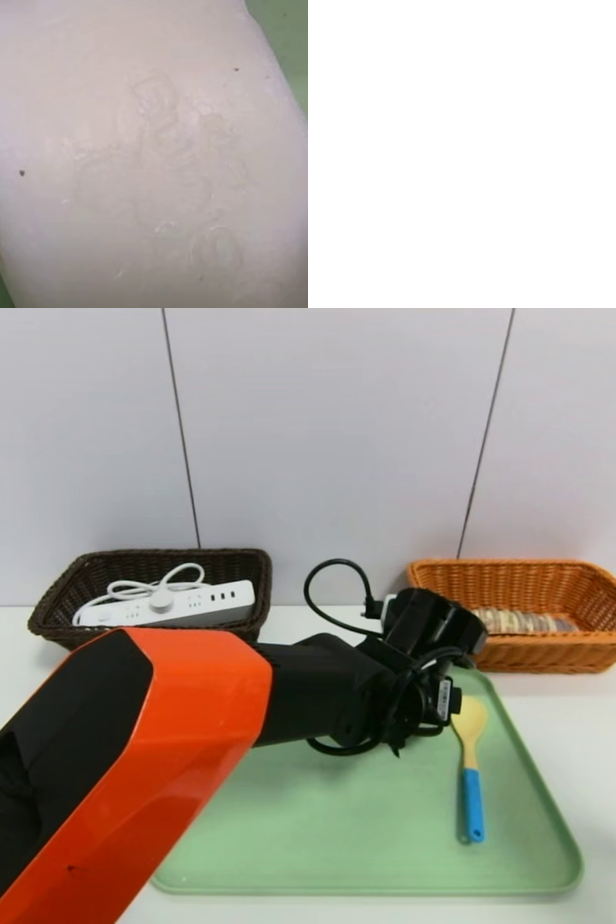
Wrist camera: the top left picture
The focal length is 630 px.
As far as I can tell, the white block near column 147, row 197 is 0.10 metres from the camera.
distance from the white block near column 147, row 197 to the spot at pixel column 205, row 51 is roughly 0.03 metres
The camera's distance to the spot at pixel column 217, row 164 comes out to 0.11 metres.
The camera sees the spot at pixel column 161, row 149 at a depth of 0.10 metres.
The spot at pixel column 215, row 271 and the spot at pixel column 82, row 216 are 0.02 metres apart.
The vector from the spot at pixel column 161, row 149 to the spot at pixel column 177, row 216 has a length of 0.01 metres.
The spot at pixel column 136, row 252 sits 0.10 metres from the camera.
